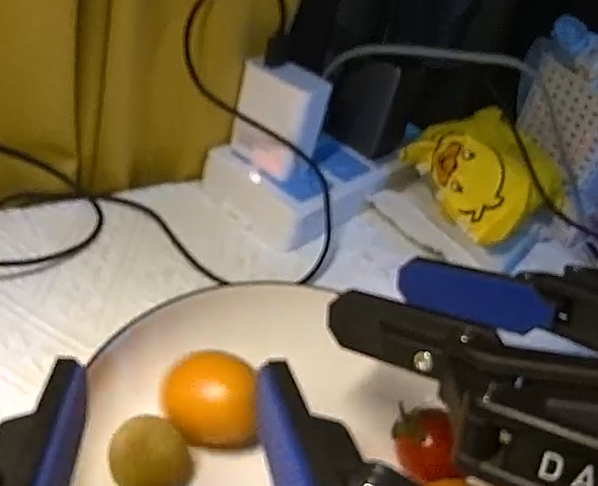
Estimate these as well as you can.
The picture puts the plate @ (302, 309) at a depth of 23 cm.
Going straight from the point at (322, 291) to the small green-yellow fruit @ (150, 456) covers 11 cm.
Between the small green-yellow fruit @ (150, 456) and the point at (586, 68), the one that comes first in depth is the small green-yellow fruit @ (150, 456).
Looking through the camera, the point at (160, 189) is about 30 cm away.
